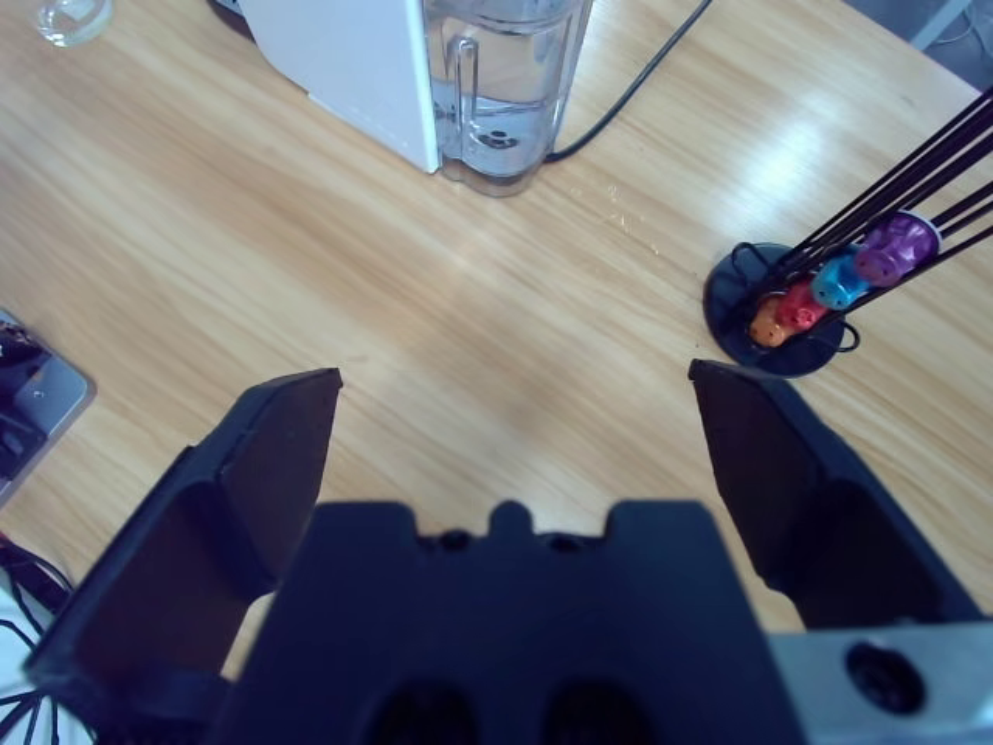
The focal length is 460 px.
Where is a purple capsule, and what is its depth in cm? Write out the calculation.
Location: (905, 241)
Edges: (878, 225), (910, 269)
Size in the image = sqrt((910 - 878)^2 + (269 - 225)^2) = 54 px
True size ≈ 2.7 cm
Distance from the camera = focal length * true size / size in the image = 460 * 2.7 / 54 = 23.0 cm
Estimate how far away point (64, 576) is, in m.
0.28
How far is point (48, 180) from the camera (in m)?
0.34
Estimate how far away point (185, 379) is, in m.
0.32
